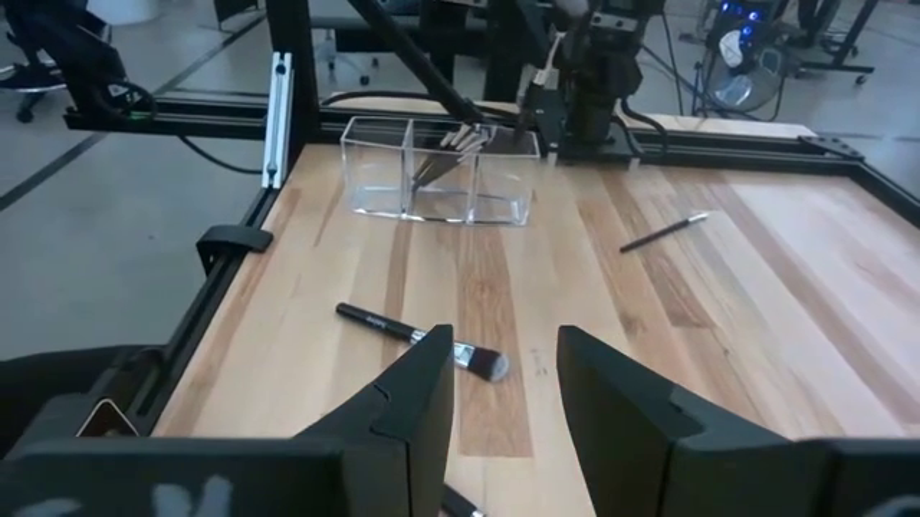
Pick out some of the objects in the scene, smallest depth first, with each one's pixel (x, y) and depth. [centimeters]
1. black makeup brush: [490, 365], 32.1 cm
2. clear acrylic organizer: [381, 157], 43.7 cm
3. office chair: [38, 76], 237.5 cm

